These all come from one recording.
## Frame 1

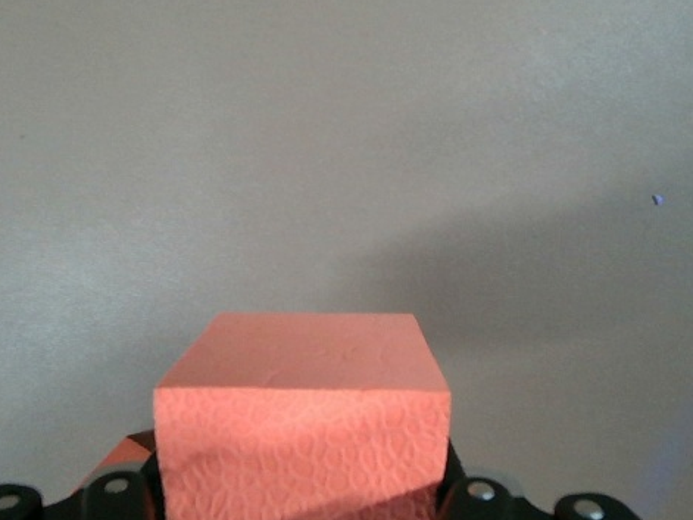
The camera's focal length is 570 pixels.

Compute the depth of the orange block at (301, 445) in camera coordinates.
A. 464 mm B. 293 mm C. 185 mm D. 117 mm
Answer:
D
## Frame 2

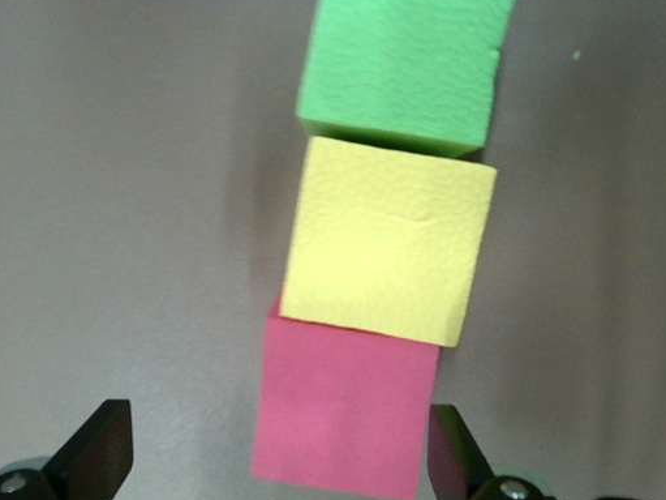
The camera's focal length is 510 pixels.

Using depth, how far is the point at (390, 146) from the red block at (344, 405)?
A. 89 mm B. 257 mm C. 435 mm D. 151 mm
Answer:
A
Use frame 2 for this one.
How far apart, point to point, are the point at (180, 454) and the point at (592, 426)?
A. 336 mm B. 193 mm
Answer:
B
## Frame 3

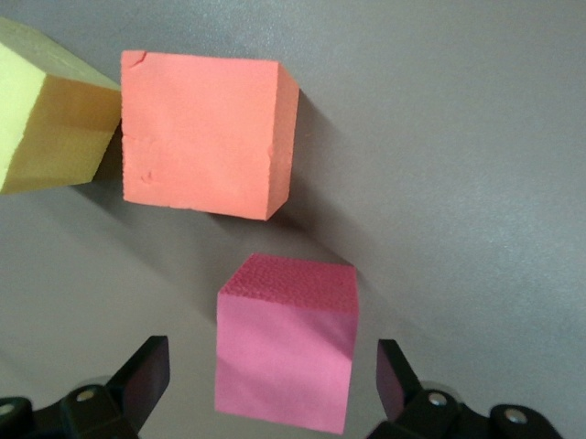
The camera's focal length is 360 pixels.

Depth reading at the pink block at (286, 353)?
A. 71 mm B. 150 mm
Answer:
B
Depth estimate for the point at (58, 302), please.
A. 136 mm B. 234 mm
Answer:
B
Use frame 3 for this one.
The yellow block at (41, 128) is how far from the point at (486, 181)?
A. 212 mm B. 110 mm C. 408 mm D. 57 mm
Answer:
A
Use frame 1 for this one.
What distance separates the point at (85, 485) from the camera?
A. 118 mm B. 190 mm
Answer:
A
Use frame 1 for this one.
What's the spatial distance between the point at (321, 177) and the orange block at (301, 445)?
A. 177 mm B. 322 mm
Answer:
A
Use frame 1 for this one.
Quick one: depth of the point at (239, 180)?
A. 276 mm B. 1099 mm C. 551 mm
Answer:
A
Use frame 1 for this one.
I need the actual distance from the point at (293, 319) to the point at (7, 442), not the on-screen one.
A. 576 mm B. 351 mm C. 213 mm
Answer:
C
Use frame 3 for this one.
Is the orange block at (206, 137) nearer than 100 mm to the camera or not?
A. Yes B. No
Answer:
B
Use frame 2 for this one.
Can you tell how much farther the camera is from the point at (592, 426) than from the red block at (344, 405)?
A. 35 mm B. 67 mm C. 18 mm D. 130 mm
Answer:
B
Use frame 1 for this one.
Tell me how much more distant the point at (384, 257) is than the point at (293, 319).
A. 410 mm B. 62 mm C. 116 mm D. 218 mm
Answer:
C
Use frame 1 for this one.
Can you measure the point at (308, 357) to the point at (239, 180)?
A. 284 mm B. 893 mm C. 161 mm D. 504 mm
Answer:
C
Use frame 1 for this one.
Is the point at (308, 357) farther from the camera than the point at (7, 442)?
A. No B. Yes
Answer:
A
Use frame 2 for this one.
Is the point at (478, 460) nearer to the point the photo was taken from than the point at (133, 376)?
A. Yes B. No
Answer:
A
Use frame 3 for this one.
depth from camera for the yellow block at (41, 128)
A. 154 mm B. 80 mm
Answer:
A
